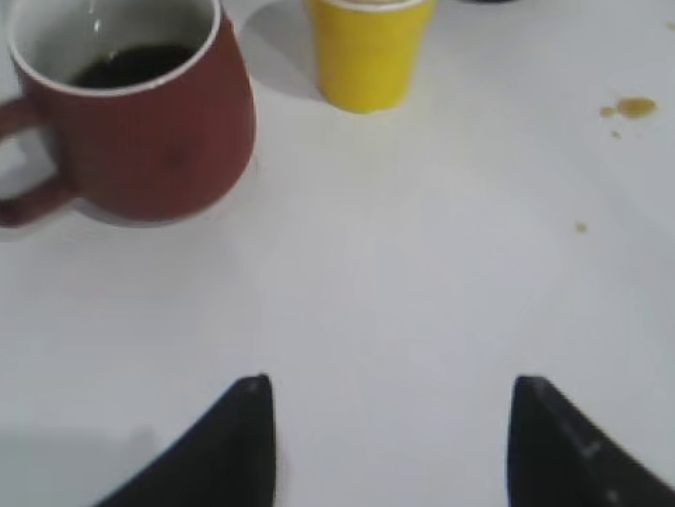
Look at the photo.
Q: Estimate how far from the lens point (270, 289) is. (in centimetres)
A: Roughly 30.2 centimetres.
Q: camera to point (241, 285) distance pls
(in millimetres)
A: Around 304 millimetres.
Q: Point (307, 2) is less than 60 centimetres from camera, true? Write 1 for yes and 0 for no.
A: 1
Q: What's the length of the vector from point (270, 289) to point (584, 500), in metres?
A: My estimate is 0.229 metres.
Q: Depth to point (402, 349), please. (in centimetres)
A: 28.6 centimetres, roughly.
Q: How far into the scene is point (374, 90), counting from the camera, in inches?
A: Depth: 13.3 inches.
